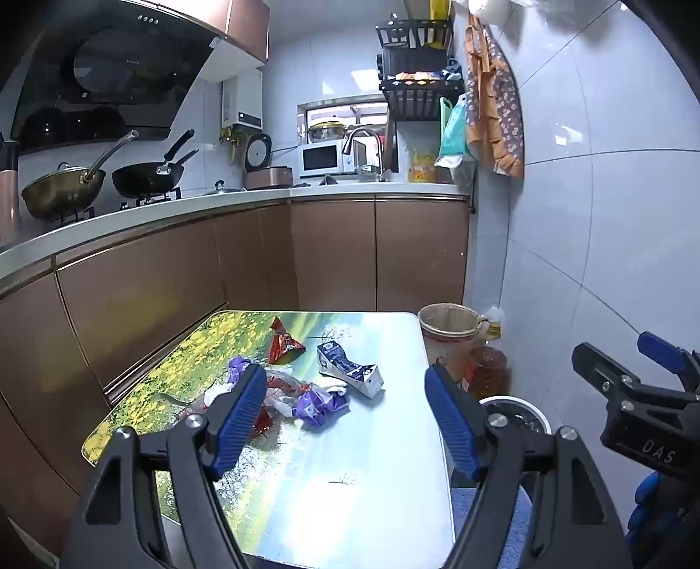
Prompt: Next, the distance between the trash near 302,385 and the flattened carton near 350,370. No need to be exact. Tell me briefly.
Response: Somewhere around 0.08 m.

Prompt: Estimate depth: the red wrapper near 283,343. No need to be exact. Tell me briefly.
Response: Maybe 0.51 m.

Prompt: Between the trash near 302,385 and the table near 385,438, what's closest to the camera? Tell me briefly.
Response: That's the table.

